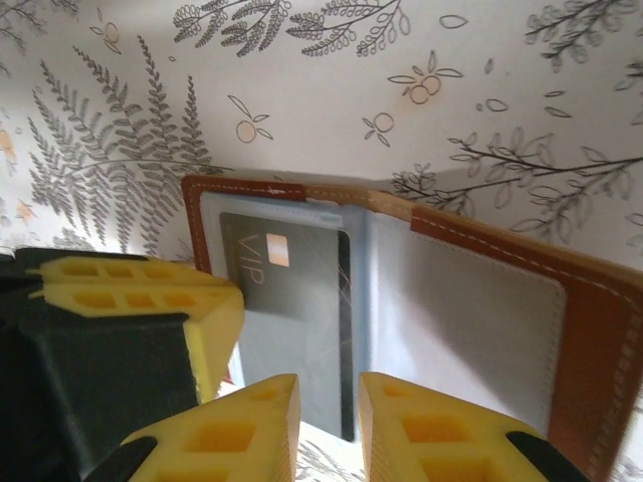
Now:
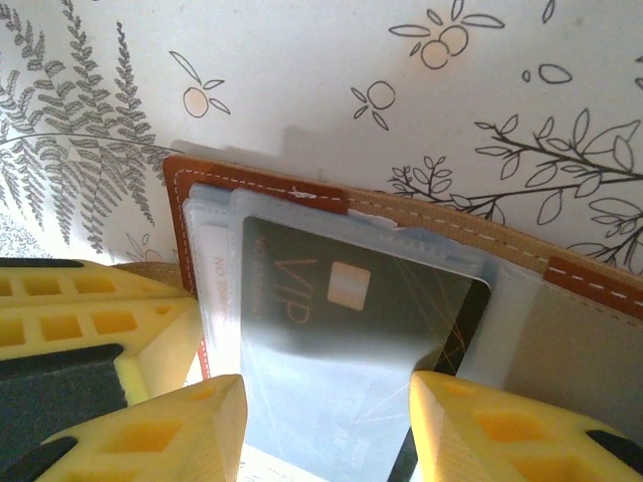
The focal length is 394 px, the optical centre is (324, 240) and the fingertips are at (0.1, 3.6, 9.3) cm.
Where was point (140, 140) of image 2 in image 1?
[198, 161]
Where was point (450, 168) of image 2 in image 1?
[433, 171]
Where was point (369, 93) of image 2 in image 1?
[375, 121]
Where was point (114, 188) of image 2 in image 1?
[172, 201]
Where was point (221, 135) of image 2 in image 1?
[264, 154]
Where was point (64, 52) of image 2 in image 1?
[143, 98]
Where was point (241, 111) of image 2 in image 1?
[281, 137]
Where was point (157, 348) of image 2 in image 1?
[213, 319]
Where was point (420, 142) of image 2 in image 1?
[411, 153]
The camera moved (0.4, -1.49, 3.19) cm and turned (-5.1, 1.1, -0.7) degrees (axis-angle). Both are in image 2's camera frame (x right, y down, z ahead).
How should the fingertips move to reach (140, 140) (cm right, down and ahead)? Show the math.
Match in image 1: (198, 161)
Lens distortion: small
Corrected for the turn = (198, 161) rotated by (5.1, -1.1, 0.7) degrees = (188, 121)
Parallax in x = 188 - 140 = 48 px
Pixels from centre = 188 - 324 = -136 px
Depth = (focal length * move right - pixels from centre * move ahead) / parallax = (394 * 0.4 - (-136) * 3.19) / 48 = (157.6 - (-433.84)) / 48 = 591.44 / 48 = 12.3 cm
Right of the camera = (x - centre x) * depth / focal length = (140 - 324) * 12.3 / 394 = -5.7 cm
Down from the camera = (y - centre y) * depth / focal length = (140 - 240) * 12.3 / 394 = -3.1 cm
Offset = (right, down, depth) - fingertips = (-5.7, -3.1, 12.3) - (0.1, 3.6, 9.3) = (-5.8, -6.7, 3.0) cm
Between the fingers? no
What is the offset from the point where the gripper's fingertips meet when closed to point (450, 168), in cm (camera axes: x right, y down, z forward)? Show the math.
Match in image 1: (433, 171)
Lens distortion: small
Corrected for the turn = (433, 171) rotated by (5.1, -1.1, 0.7) degrees = (428, 136)
Parallax in y = 136 - 168 = -32 px
Pixels from centre = 136 - 240 = -104 px
Depth = (focal length * move down - pixels from centre * move ahead) / parallax = (394 * (-1.49) - (-104) * 3.19) / (-32) = (-587.06 - (-331.76)) / (-32) = -255.3 / (-32) = 8.0 cm
Right of the camera = (x - centre x) * depth / focal length = (450 - 324) * 8.0 / 394 = 2.6 cm
Down from the camera = (y - centre y) * depth / focal length = (168 - 240) * 8.0 / 394 = -1.5 cm
Offset = (right, down, depth) - fingertips = (2.6, -1.5, 8.0) - (0.1, 3.6, 9.3) = (2.5, -5.1, -1.3) cm
Between the fingers? no
